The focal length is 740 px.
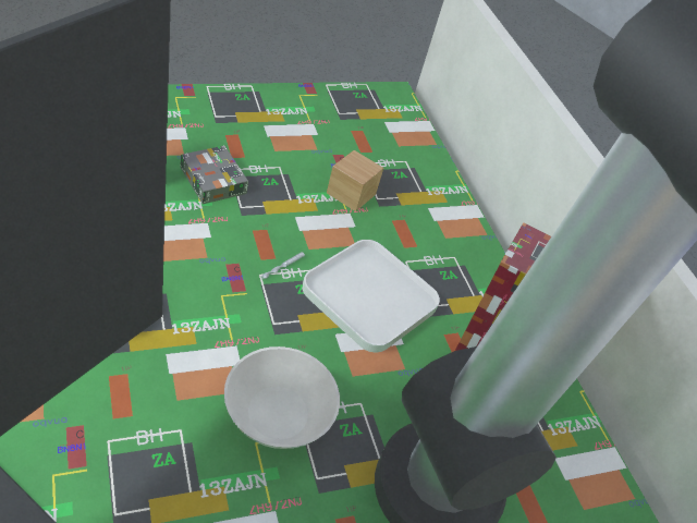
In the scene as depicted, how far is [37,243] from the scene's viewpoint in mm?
520

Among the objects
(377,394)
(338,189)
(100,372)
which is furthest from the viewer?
(338,189)

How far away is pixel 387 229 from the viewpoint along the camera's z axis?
3.552 feet

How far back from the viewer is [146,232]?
62.8 centimetres

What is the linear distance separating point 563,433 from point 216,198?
554 mm

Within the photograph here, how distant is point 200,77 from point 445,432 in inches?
79.03

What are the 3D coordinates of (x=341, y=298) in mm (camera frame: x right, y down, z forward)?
(-9, 48, 972)

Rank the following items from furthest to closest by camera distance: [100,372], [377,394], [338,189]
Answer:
[338,189] → [377,394] → [100,372]

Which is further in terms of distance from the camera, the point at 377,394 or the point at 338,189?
the point at 338,189

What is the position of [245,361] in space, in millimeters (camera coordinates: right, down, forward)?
(-116, 112, 832)

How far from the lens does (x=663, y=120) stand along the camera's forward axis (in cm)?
44.1

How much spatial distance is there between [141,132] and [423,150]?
741mm

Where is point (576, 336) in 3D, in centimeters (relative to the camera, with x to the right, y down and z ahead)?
(17.0, 5.5, 56.0)

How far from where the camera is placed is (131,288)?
25.93 inches

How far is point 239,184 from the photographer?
1051 mm

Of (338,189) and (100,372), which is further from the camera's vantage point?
(338,189)

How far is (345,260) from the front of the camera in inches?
40.11

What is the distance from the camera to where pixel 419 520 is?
0.751m

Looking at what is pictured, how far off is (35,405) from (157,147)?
257mm

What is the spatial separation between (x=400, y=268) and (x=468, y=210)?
187mm

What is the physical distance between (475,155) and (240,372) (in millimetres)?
585

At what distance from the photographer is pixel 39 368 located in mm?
611
